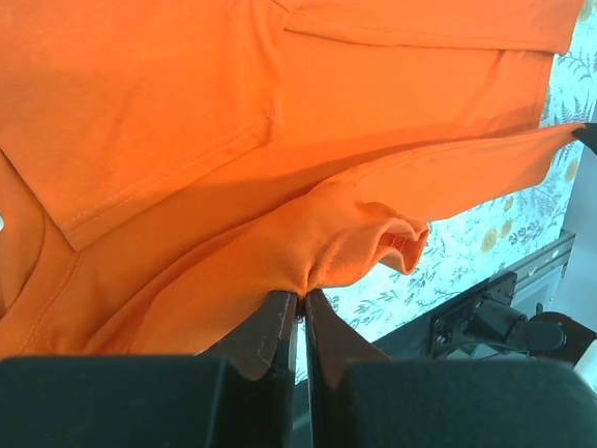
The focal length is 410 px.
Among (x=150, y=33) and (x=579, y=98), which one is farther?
(x=579, y=98)

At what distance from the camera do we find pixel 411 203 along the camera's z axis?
15.06 inches

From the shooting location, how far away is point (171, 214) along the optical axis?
26.3 centimetres

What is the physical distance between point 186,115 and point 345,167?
14.1cm

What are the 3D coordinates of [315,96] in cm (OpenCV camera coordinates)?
(1.2, -9.3, 29.9)

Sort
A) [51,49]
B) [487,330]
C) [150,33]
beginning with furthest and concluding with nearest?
[487,330] > [150,33] > [51,49]

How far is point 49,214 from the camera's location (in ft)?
0.712

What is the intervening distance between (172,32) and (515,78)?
38.5 cm

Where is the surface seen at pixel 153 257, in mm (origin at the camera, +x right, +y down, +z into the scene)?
(-95, 22, 265)

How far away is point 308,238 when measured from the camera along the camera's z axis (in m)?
0.158

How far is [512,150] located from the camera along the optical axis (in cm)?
42.8

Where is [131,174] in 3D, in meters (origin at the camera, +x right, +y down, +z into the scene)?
(-0.098, -0.029, 0.239)

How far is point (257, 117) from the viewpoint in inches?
10.79

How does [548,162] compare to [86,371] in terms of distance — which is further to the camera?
[548,162]

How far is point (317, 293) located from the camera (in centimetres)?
12.2

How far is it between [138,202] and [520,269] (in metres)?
0.597

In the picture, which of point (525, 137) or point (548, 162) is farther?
point (548, 162)

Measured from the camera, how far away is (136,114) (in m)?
0.231

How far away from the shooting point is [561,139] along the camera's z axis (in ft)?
1.509

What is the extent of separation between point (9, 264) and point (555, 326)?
1.764ft

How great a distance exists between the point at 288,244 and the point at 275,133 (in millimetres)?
150

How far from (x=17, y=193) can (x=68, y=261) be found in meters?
0.047

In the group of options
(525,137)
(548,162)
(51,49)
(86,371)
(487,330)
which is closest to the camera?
(86,371)
